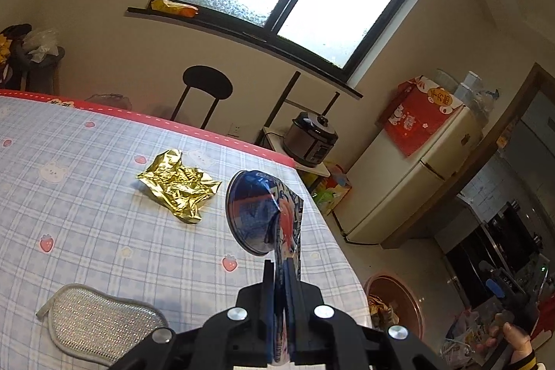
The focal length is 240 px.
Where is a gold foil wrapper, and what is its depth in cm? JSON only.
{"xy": [180, 188], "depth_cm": 39.7}
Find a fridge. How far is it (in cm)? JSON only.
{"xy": [391, 185], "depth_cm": 149.8}
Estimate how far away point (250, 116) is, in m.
1.44
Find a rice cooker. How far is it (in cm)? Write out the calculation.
Location: (310, 139)
Edges: (291, 126), (328, 151)
Size in pixels = √((328 − 291)² + (151 − 126)²) = 45 px
Actual size ≈ 25.5 cm
Distance from the camera = focal length × actual size / size in pixels = 240 × 25.5 / 45 = 136.0 cm
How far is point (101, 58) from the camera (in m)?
0.80
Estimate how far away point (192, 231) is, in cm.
36.9
